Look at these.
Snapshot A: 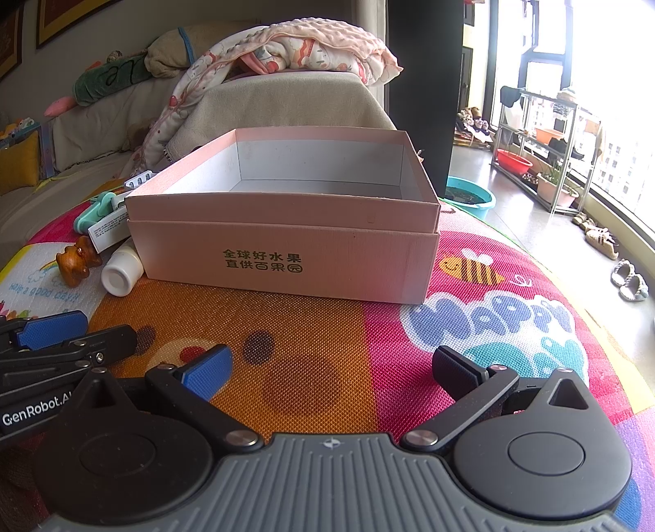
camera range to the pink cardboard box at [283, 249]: 17.0 cm
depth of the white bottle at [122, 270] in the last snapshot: 17.2 cm
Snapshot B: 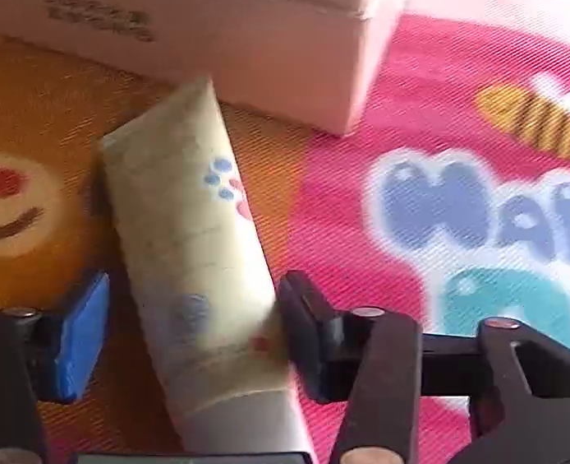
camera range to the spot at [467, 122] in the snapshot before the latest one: 272.1 cm
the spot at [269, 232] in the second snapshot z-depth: 18.7 cm
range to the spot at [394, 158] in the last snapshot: 20.6 cm
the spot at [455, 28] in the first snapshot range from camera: 67.1 cm
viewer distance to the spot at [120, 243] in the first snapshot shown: 23.3 cm
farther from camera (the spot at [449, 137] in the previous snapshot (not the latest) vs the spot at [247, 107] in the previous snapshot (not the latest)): the spot at [449, 137] in the previous snapshot (not the latest)
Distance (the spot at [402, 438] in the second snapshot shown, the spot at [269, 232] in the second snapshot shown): 12.2 cm
